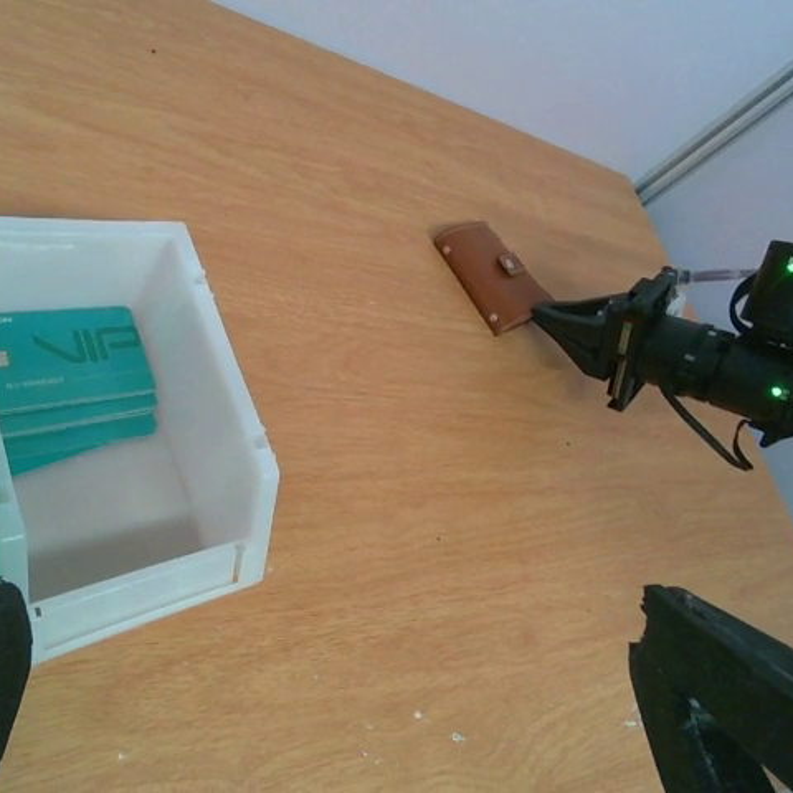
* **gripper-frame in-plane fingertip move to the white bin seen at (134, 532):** Left by 100mm, down by 135mm
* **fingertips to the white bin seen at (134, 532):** 254mm
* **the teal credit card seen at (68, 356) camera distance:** 333mm
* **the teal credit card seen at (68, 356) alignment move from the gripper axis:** Left by 137mm, down by 57mm
